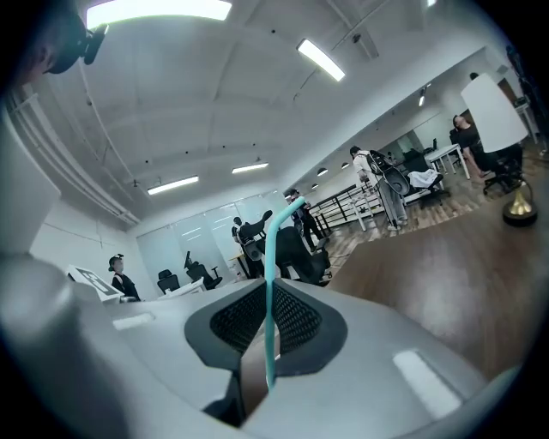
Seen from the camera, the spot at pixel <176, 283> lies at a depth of 245.9 cm.
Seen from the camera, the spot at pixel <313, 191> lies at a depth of 596.0 cm.
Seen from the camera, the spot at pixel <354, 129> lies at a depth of 248.3 cm.
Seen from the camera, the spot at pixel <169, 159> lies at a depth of 256.3 cm.
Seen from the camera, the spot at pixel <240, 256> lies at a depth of 332.1 cm.
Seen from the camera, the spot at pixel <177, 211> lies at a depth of 329.4 cm.
